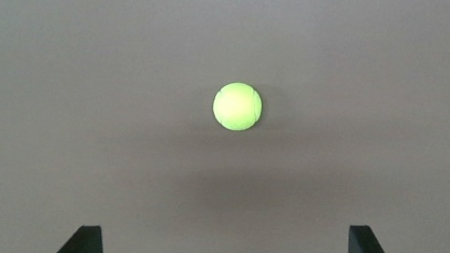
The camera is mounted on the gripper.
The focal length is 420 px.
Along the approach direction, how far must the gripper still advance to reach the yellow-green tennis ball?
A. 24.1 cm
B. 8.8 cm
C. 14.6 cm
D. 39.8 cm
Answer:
D.
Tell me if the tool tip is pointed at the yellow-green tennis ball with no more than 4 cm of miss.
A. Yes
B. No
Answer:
A.
